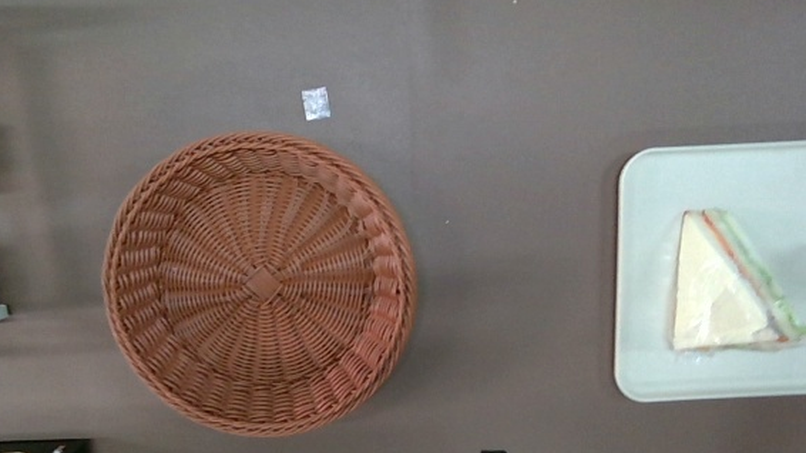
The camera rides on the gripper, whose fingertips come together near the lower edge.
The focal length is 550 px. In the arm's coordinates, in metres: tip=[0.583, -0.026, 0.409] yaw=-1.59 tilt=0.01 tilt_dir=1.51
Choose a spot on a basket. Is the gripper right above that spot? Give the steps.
Basket: at (259, 284)
Spot straight below the gripper: (342, 245)
Gap right in the image ≈ -0.085 m
Gap up in the image ≈ -0.038 m
Image right, in the arm's axes = (cos(yaw), sin(yaw)) = (cos(-1.59), sin(-1.59)) = (-0.019, -1.000)
Image up, in the arm's axes = (-sin(yaw), cos(yaw)) = (1.000, -0.019)
Move = gap right * image right + gap up * image up = -0.085 * (-0.019, -1.000) + (-0.038) * (1.000, -0.019) = (-0.036, 0.086) m
Goal = tip + move = (0.583, -0.026) + (-0.036, 0.086) = (0.547, 0.060) m
Distance to move = sqrt((-0.036)^2 + 0.086^2) = 0.093 m
Lined up (within 0.02 m)? 0.093 >= 0.02, so no
